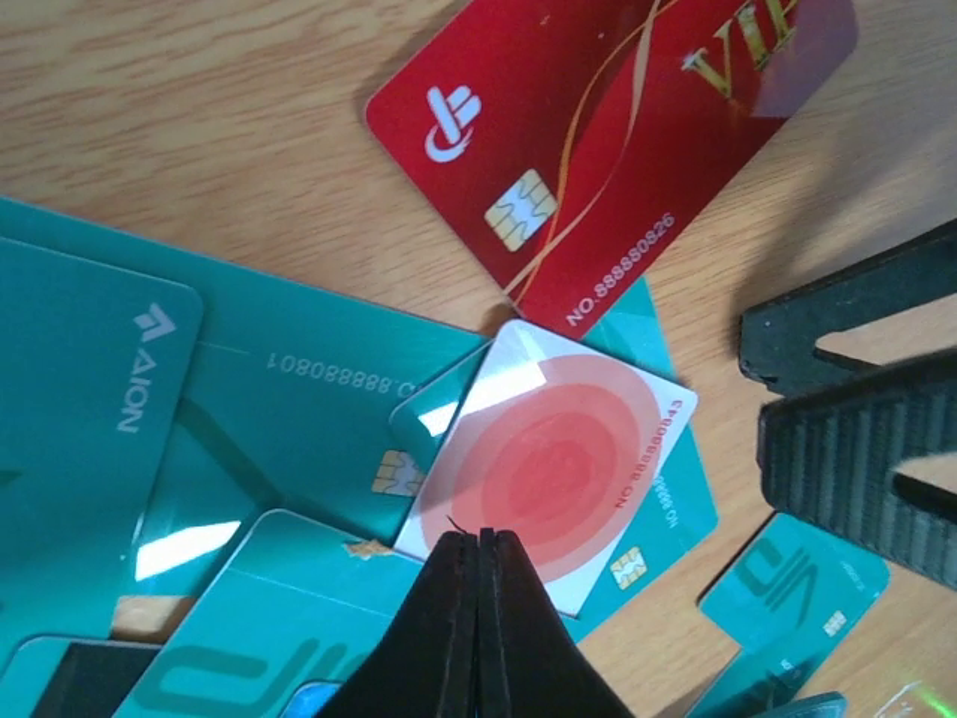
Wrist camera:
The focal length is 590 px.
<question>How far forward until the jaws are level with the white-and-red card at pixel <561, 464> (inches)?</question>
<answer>The white-and-red card at pixel <561, 464>: 0.9 inches.</answer>
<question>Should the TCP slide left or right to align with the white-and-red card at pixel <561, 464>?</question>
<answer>Confirmed: right.</answer>
